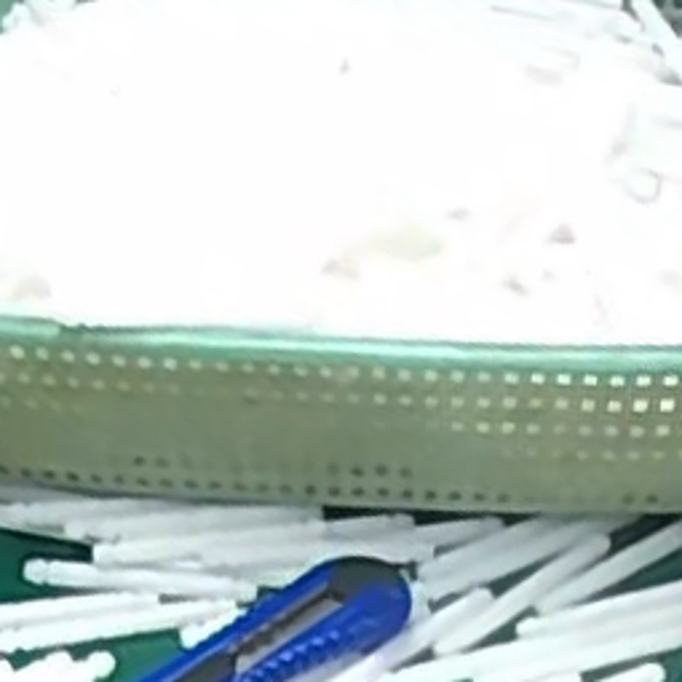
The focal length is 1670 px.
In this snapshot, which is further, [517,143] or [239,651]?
[517,143]

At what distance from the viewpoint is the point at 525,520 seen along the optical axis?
0.43 m

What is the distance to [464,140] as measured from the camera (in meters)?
0.43

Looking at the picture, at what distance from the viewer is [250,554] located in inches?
16.57

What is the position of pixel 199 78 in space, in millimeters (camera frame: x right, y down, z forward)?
(-39, -72, 465)

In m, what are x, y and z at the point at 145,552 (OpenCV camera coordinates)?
(-0.049, 0.054, 0.421)

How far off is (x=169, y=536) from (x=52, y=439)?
1.51 inches

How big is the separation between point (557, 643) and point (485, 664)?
0.02 meters

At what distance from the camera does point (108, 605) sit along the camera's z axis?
1.358 ft

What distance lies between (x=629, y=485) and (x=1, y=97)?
0.20 m

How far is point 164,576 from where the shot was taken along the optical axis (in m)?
0.42

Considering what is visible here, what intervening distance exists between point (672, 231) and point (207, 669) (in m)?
0.17

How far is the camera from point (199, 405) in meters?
0.40

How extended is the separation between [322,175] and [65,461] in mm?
98

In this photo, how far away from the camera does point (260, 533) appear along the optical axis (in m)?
0.42

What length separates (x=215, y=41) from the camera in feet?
1.59

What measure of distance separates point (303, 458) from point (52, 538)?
2.74 inches

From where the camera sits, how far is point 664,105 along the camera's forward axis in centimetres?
47.3

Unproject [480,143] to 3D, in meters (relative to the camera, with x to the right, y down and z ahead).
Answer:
(0.036, -0.051, 0.434)
